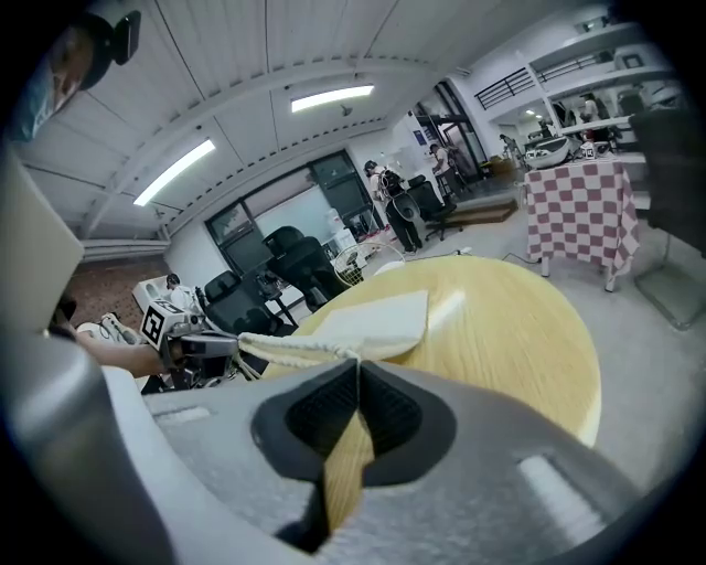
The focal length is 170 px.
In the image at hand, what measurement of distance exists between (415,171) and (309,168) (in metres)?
2.450

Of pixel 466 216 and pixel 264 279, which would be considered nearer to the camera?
pixel 466 216

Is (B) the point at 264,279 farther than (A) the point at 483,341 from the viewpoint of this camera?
Yes

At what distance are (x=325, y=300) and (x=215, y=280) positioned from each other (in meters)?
1.062

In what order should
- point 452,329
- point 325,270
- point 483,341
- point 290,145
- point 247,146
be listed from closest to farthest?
point 483,341, point 452,329, point 325,270, point 247,146, point 290,145

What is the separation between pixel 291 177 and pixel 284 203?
0.636 metres

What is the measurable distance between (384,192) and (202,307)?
3.179 meters

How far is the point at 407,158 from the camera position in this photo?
10.946 feet

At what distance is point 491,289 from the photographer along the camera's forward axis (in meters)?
0.242

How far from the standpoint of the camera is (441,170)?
3474 mm

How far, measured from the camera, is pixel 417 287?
372 mm

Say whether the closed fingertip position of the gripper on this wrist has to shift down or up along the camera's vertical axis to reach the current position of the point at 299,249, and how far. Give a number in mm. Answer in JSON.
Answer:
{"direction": "up", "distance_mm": 247}

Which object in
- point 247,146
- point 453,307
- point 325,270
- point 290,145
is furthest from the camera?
point 290,145

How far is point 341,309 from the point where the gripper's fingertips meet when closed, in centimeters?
34.4

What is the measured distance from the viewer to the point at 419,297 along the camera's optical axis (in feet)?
1.075

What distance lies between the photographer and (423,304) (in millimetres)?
304

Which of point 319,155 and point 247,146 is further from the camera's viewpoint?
point 319,155

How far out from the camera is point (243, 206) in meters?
3.043

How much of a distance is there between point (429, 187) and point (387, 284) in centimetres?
300.4

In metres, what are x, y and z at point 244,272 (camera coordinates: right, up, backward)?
(-2.503, 0.131, -3.295)

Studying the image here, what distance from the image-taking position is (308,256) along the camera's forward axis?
1155mm

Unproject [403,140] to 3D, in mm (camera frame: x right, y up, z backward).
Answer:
(1197, 3595, -3579)

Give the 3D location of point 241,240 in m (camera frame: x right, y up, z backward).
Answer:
(-2.525, 0.824, -3.162)

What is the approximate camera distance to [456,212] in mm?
2954

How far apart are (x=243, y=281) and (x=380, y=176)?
2.290 m

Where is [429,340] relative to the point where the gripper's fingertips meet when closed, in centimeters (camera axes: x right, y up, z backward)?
(11.5, -4.1, -12.4)

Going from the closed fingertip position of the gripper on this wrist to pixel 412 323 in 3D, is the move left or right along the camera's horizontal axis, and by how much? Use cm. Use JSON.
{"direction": "right", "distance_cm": 10.0}
